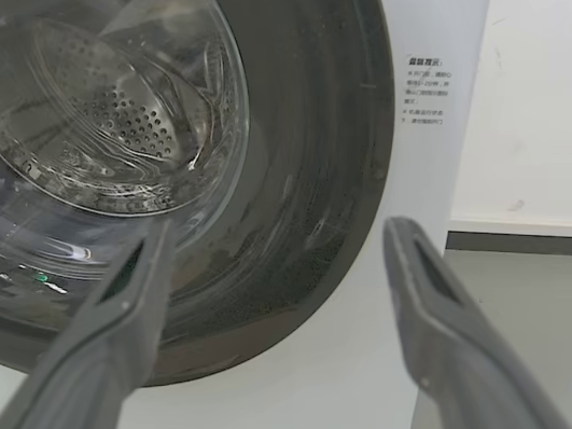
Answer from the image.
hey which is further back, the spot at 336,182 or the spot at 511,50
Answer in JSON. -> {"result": "spot at 511,50"}
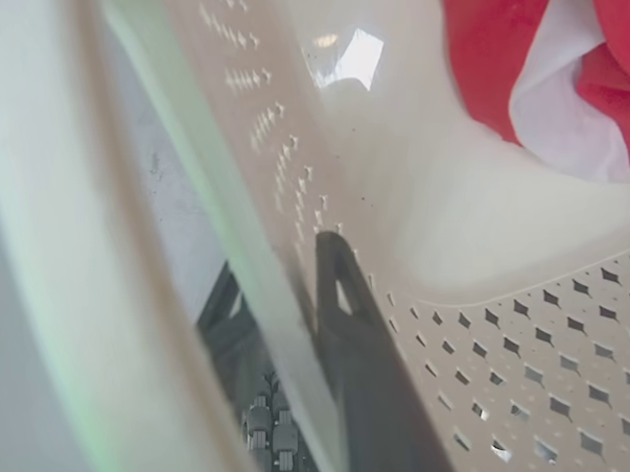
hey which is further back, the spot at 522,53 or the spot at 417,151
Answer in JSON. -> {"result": "spot at 417,151"}
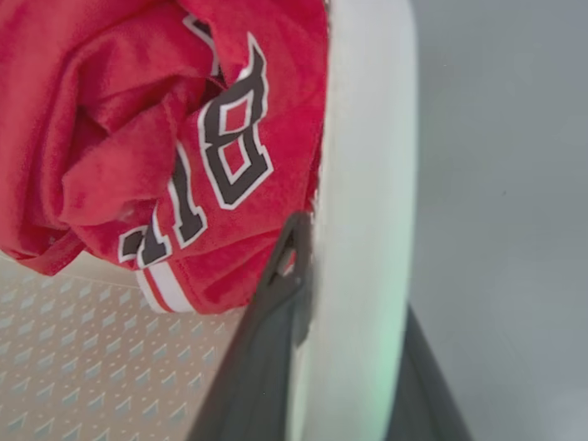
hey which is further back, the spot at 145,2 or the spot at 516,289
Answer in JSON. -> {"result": "spot at 516,289"}
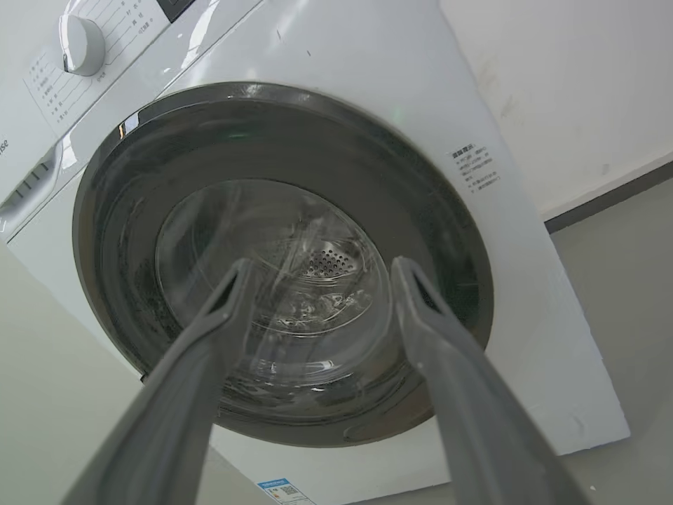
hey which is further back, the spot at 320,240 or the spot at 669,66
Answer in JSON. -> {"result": "spot at 669,66"}
